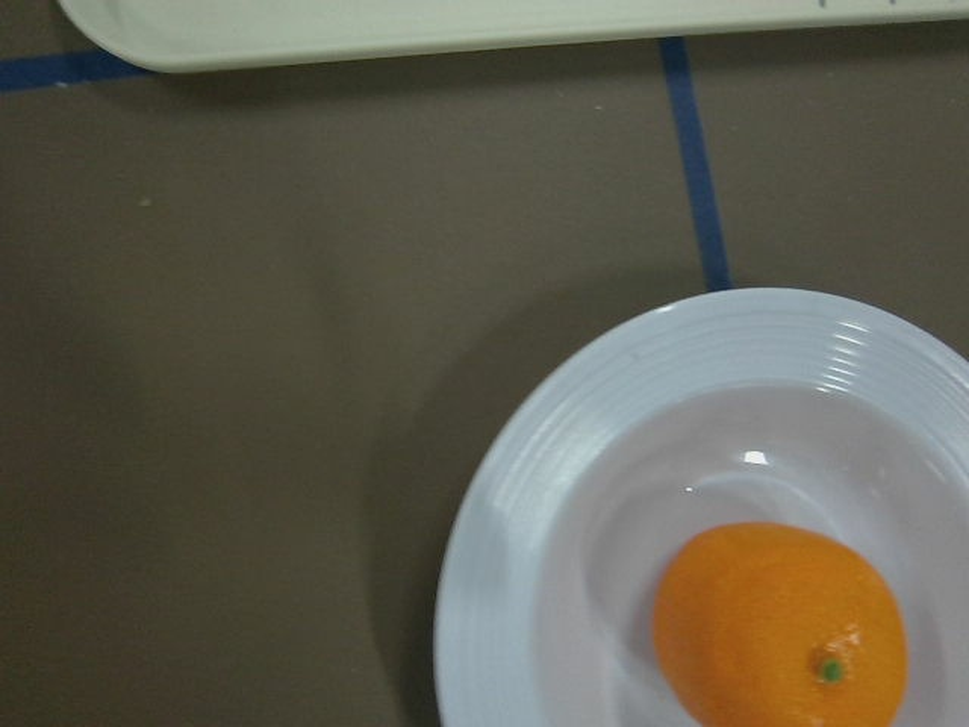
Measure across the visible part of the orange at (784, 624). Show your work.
Real size ≈ 7.1 cm
Endpoints: (653, 624), (901, 624)
Size in the image = 901 - 653 = 248 px
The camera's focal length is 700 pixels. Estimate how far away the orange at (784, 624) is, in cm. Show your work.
Distance from the camera = focal length × real size / size in the image = 700 × 7.1 / 248 = 20.0 cm
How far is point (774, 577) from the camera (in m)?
0.205
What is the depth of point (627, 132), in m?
0.246
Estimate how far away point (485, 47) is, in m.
0.236
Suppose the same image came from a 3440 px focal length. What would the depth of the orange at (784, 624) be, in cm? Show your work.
Distance from the camera = focal length × real size / size in the image = 3440 × 7.1 / 248 = 98.5 cm
